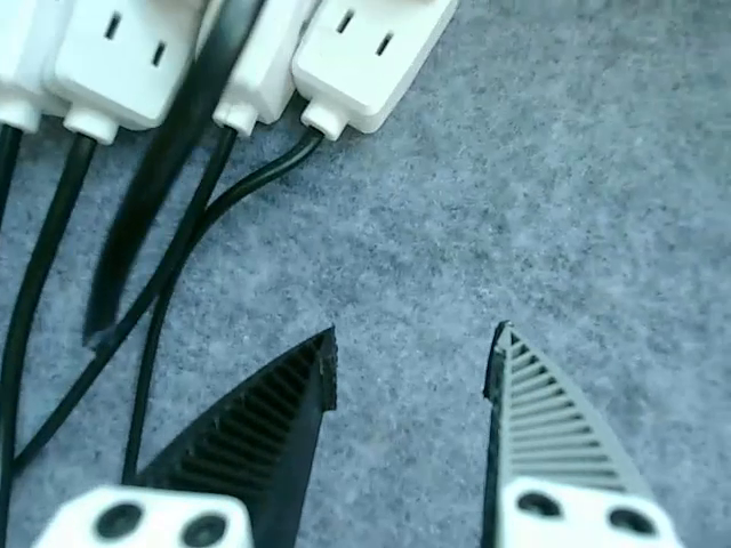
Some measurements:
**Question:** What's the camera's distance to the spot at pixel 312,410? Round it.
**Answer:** The distance between the camera and the spot at pixel 312,410 comes out to 11 centimetres.

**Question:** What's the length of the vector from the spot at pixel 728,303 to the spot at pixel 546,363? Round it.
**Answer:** The spot at pixel 728,303 and the spot at pixel 546,363 are 8 centimetres apart.

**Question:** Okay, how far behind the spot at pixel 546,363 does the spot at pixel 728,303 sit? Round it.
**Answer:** The camera's distance to the spot at pixel 728,303 is greater than its distance to the spot at pixel 546,363 by 4 centimetres.

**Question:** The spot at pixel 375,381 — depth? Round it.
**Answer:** The distance from the camera to the spot at pixel 375,381 is 15 centimetres.

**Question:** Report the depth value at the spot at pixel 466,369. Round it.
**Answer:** In camera coordinates, the spot at pixel 466,369 has a depth of 15 centimetres.

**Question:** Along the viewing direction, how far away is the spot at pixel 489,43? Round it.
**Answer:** The distance between the lens and the spot at pixel 489,43 is 16 centimetres.

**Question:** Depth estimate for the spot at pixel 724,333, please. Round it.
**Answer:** The spot at pixel 724,333 is at a depth of 15 centimetres.

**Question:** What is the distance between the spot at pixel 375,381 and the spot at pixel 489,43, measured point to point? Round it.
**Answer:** The distance separating the spot at pixel 375,381 and the spot at pixel 489,43 is roughly 11 centimetres.

